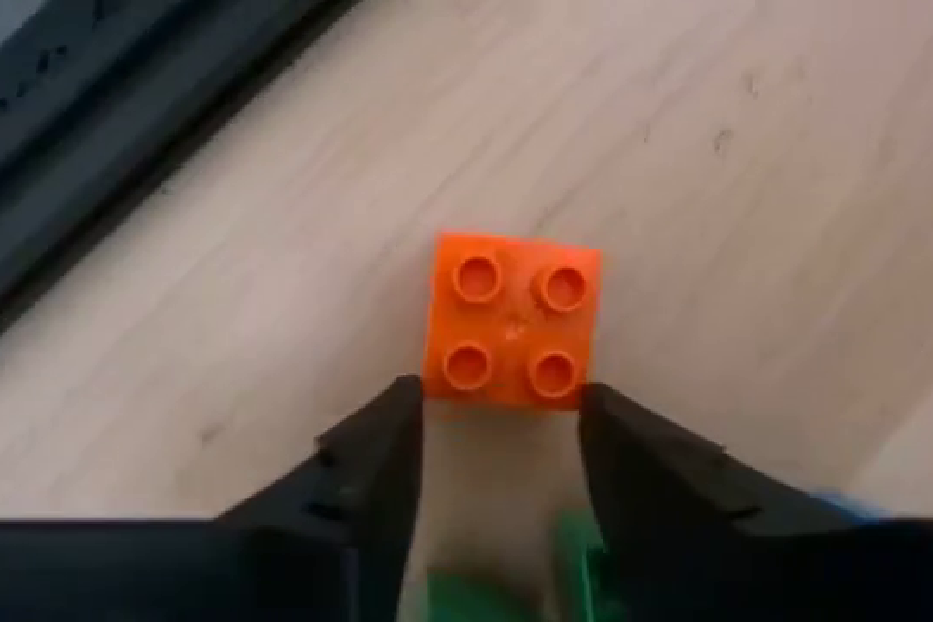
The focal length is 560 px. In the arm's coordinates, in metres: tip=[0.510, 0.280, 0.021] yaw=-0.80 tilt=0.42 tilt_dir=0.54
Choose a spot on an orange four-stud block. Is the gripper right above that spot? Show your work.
Orange four-stud block: pixel (515, 320)
Spot straight below the gripper: (507, 413)
Error right in the picture: about 0.001 m
Error up in the picture: about 0.018 m
Picture right, in the arm's axes = (cos(yaw), sin(yaw)) = (cos(-0.80), sin(-0.80)) = (0.697, -0.717)
Picture up, in the arm's axes = (-sin(yaw), cos(yaw)) = (0.717, 0.697)
Move = error right * picture right + error up * picture up = 0.001 * (0.697, -0.717) + 0.018 * (0.717, 0.697) = (0.014, 0.012) m
Goal = tip + move = (0.510, 0.280) + (0.014, 0.012) = (0.524, 0.292) m
Distance to move = sqrt(0.014^2 + 0.012^2) = 0.018 m
Lined up (within 0.02 m)? 0.018 < 0.02, so yes
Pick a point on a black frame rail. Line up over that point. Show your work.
Black frame rail: pixel (54, 156)
Spot straight below the gripper: (507, 413)
Error right in the picture: about -0.086 m
Error up in the picture: about 0.050 m
Picture right, in the arm's axes = (cos(yaw), sin(yaw)) = (cos(-0.80), sin(-0.80)) = (0.697, -0.717)
Picture up, in the arm's axes = (-sin(yaw), cos(yaw)) = (0.717, 0.697)
Move = error right * picture right + error up * picture up = -0.086 * (0.697, -0.717) + 0.050 * (0.717, 0.697) = (-0.024, 0.097) m
Goal = tip + move = (0.510, 0.280) + (-0.024, 0.097) = (0.486, 0.377) m
Distance to move = sqrt((-0.024)^2 + 0.097^2) = 0.100 m
Lined up already (within 0.02 m)? 0.100 >= 0.02, so no
